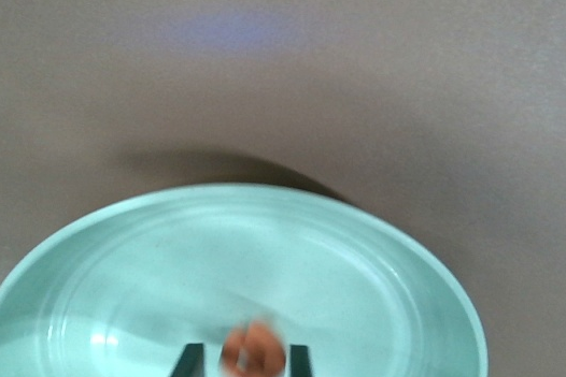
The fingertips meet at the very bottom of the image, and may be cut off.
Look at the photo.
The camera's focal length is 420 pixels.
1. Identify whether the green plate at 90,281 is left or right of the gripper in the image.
left
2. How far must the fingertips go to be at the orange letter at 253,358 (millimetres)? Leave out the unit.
12
